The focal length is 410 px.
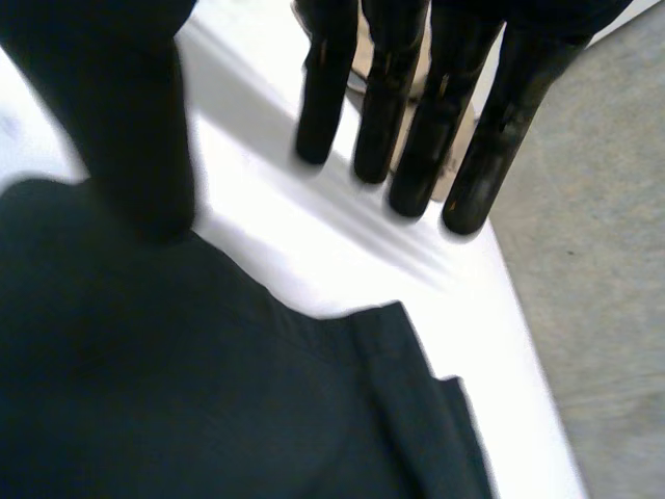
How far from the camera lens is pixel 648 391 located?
0.512 meters

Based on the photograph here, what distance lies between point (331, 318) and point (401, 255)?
16.1 cm

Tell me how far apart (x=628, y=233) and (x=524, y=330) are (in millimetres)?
205

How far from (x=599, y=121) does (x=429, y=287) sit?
1.671ft

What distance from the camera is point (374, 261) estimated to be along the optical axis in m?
0.360

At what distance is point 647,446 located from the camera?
49.4 cm

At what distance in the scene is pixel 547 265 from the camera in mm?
658

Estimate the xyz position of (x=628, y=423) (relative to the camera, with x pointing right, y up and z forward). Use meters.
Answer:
(0.379, -0.225, 0.514)

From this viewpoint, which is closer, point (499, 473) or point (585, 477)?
point (499, 473)

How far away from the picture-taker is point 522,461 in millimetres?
411

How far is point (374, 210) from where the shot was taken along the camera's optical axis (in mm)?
408

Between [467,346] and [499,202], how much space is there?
0.421 metres

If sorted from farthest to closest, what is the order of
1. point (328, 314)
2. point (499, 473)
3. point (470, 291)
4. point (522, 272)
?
point (522, 272)
point (470, 291)
point (499, 473)
point (328, 314)

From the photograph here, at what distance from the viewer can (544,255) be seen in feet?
2.188

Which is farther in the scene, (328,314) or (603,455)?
(603,455)

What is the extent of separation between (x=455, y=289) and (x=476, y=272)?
0.104 metres

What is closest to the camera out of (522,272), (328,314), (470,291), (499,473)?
(328,314)

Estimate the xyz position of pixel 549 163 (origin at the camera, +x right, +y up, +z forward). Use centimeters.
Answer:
(39.1, 14.6, 72.2)

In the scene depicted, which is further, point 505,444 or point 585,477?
point 585,477

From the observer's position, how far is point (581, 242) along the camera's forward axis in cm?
63.4

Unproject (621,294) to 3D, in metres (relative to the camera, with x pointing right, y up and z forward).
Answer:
(0.412, -0.068, 0.570)

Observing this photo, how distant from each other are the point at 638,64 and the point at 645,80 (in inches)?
1.49

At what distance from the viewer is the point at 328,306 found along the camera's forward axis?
0.287 metres
